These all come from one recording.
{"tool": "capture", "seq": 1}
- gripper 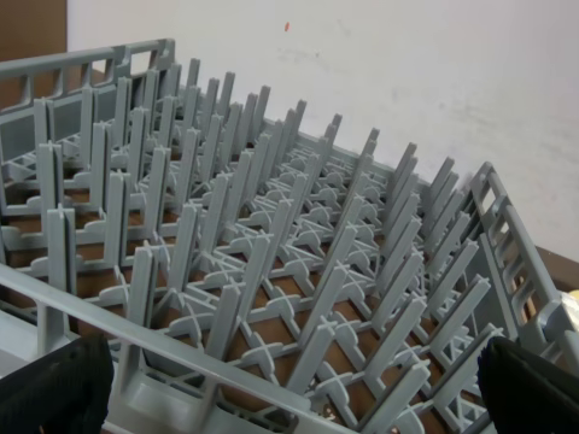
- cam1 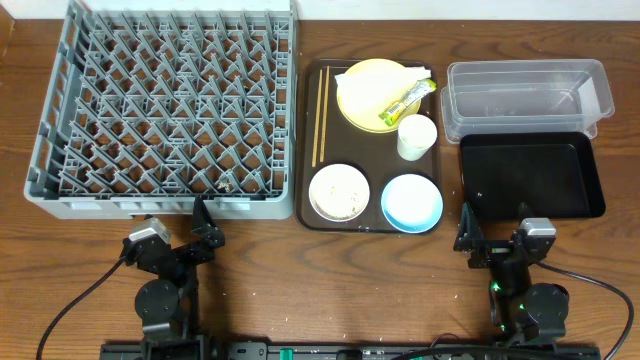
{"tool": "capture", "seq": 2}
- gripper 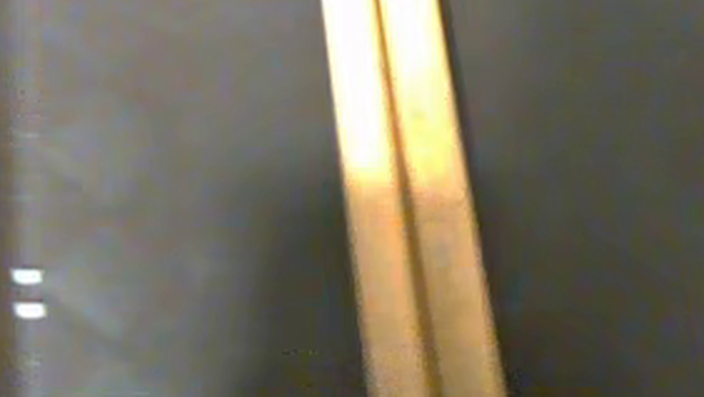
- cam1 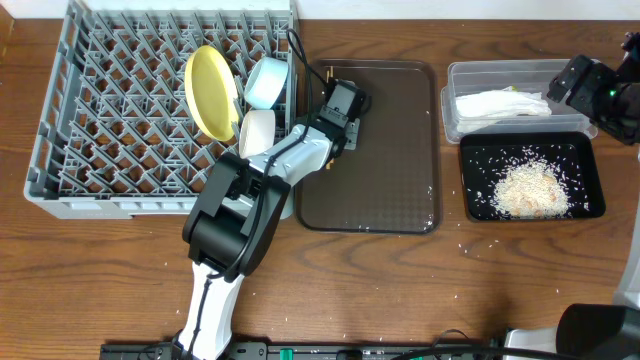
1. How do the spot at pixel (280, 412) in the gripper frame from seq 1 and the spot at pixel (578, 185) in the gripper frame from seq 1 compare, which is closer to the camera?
The spot at pixel (280, 412) in the gripper frame from seq 1, it seems.
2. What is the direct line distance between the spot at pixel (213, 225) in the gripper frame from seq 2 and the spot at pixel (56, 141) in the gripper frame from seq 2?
Approximately 0.024 metres.
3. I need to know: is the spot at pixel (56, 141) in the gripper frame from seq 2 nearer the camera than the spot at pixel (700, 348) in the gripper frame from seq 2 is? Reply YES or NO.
NO
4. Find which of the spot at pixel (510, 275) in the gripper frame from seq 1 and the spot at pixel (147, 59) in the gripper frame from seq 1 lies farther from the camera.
The spot at pixel (147, 59) in the gripper frame from seq 1 is deeper.
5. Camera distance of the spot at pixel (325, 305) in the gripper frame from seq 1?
The camera is 0.262 metres from the spot at pixel (325, 305) in the gripper frame from seq 1.
